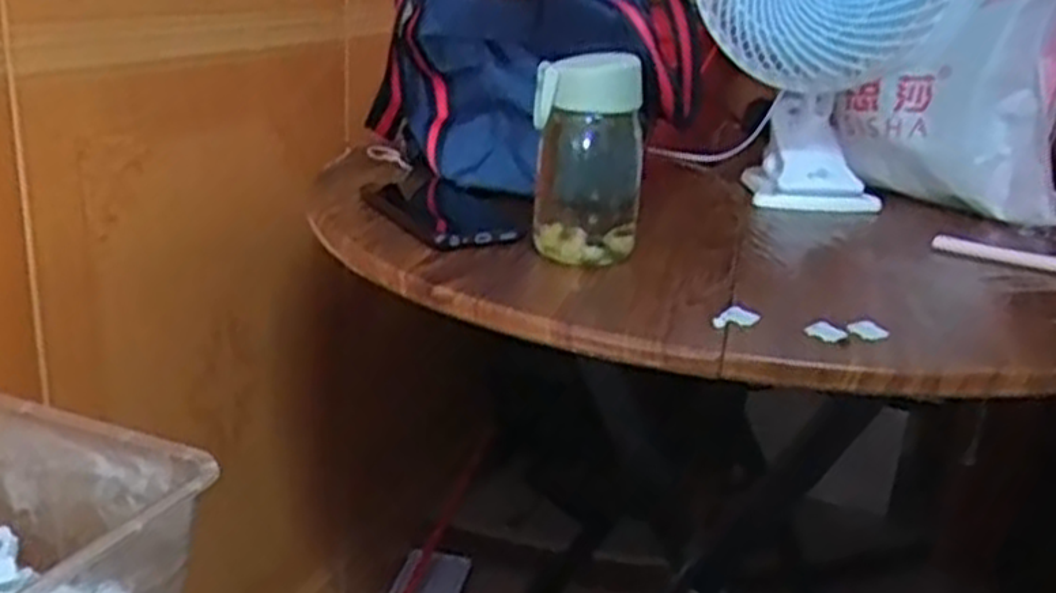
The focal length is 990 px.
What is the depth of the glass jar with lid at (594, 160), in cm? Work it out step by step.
Endpoints: (590, 54), (587, 266)
Physical span ≈ 14.7 cm
Span in pixels = √((590 − 587)² + (266 − 54)²) = 212 px
Depth = focal length × physical span / span in pixels = 990 × 14.7 / 212 = 68.6 cm
